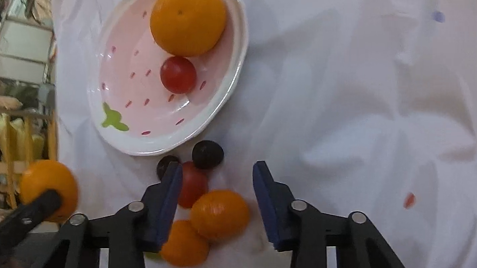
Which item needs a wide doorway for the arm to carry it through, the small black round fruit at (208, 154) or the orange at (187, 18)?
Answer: the orange
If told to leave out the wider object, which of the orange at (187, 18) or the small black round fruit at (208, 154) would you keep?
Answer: the small black round fruit
